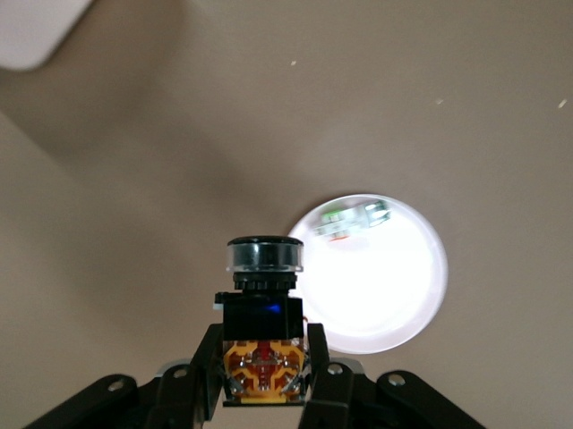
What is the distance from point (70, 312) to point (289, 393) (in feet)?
1.373

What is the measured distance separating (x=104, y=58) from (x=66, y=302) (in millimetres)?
308

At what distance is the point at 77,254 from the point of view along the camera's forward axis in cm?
43.3

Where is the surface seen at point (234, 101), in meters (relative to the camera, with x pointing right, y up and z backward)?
(-0.063, 0.132, -0.398)

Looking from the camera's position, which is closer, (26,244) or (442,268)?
(442,268)

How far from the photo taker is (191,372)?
4.57 inches

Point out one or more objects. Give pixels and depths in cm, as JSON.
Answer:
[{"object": "switch", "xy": [263, 295], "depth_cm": 14.8}, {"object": "plate", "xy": [394, 295], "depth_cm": 40.1}]

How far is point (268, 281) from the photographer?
0.486 feet

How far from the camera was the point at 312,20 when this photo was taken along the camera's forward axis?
381mm

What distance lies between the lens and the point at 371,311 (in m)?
0.406

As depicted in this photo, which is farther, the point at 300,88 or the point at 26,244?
the point at 26,244

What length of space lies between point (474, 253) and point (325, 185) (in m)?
0.187

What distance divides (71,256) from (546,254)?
568mm

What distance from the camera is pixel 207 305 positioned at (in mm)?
426

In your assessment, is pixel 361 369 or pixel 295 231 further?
pixel 295 231

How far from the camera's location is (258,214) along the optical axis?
41.0cm

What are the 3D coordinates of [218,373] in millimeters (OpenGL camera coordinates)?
(-29, -65, -141)

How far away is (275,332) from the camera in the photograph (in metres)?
0.143
